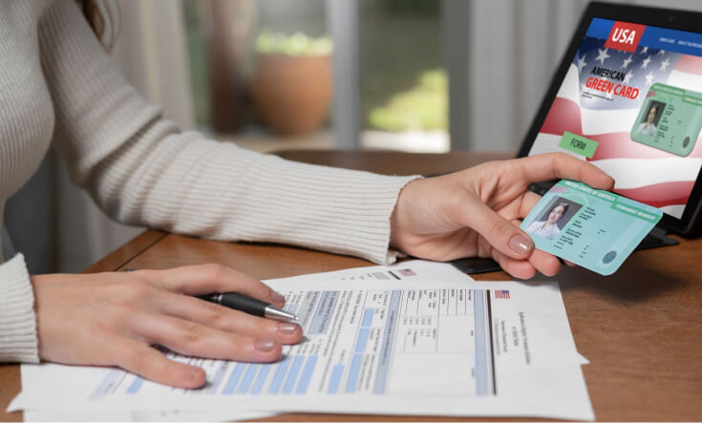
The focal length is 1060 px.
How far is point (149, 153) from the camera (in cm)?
92.2
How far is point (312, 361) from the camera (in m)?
0.649
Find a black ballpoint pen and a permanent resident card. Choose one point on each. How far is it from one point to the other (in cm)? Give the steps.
Black ballpoint pen: pixel (249, 306), depth ~ 69.3 cm
Permanent resident card: pixel (588, 225), depth ~ 74.0 cm
Offset across the image ~ 23.9 cm
Depth offset = 74.0 - 69.3 = 4.7 cm
Distance = sqrt(offset across the image**2 + depth offset**2) = sqrt(23.9**2 + 4.7**2) = 24.4 cm
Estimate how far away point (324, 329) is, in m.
0.687
